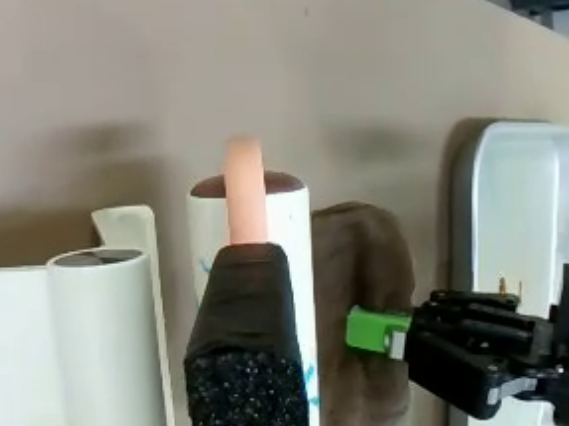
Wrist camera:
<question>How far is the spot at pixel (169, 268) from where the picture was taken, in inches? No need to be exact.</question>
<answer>12</answer>
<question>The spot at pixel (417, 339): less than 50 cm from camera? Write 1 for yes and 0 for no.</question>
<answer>1</answer>
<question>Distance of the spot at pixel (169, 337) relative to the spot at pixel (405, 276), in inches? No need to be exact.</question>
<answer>7</answer>
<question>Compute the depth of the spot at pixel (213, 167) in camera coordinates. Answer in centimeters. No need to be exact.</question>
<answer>32</answer>
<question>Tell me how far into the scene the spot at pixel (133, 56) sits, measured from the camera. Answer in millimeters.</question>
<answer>284</answer>
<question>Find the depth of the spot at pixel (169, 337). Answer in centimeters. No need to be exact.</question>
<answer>31</answer>
